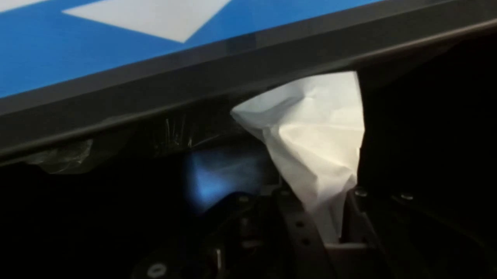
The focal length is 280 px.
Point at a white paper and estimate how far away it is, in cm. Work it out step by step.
Location: (303, 116)
Endpoints: (281, 174), (362, 110)
Span in pixels = sqrt((362 - 281)**2 + (174 - 110)**2) = 103 px
Actual span ~ 4.8 cm
Depth = focal length * actual span / span in pixels = 280 * 4.8 / 103 = 13.0 cm
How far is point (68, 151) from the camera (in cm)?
27.8
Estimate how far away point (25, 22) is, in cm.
12.5
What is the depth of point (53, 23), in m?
0.124
